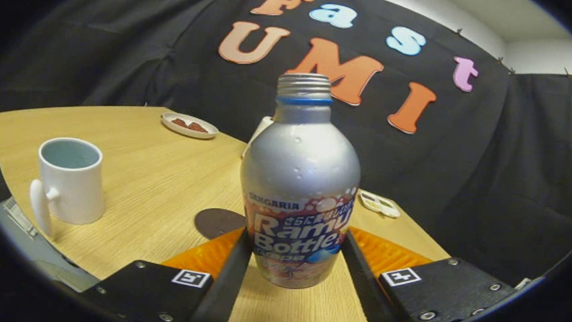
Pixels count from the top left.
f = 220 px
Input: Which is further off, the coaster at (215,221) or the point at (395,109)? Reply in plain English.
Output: Measured from the camera, the farther of the coaster at (215,221) and the point at (395,109) is the point at (395,109).
